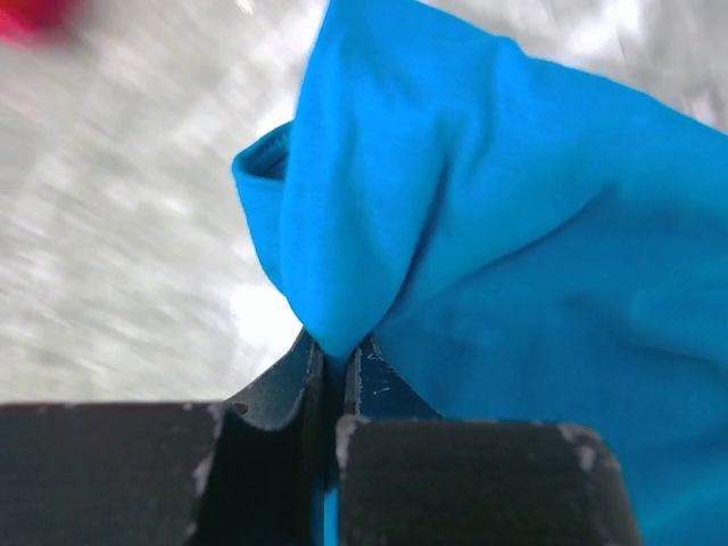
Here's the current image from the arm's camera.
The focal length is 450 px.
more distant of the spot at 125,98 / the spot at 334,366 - the spot at 125,98
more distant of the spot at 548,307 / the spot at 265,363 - the spot at 265,363
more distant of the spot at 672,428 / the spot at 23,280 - the spot at 23,280
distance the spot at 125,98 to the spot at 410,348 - 0.16 meters
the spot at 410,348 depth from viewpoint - 0.15 meters
